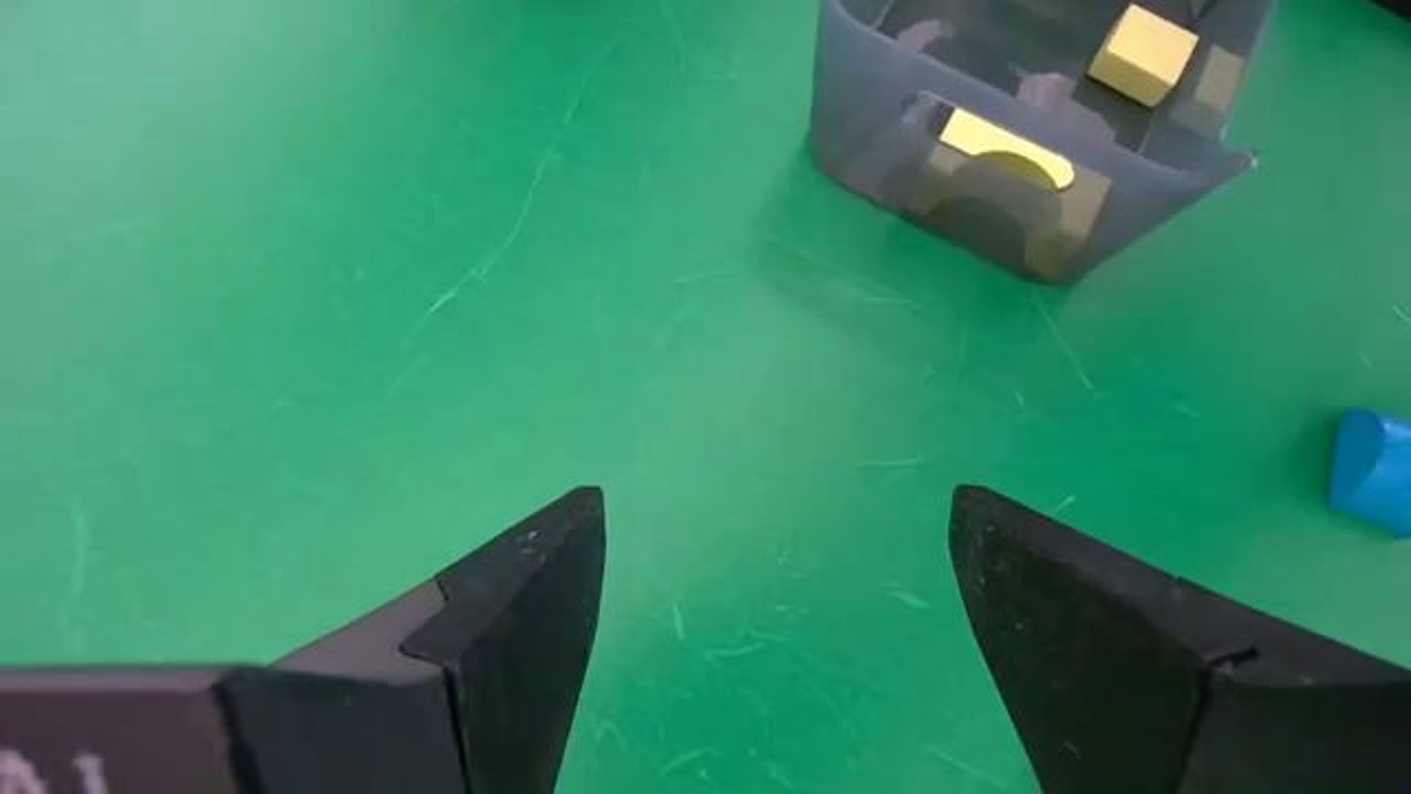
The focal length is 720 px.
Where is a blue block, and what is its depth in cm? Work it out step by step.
Pixel: (1372, 468)
Edge pixels: (1369, 411), (1369, 521)
Size in the image = 521 - 411 = 110 px
Actual size ~ 3.9 cm
Depth = focal length * actual size / size in the image = 720 * 3.9 / 110 = 25.5 cm
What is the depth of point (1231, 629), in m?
0.06
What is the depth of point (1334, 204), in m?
0.29
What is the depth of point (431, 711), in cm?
5.7
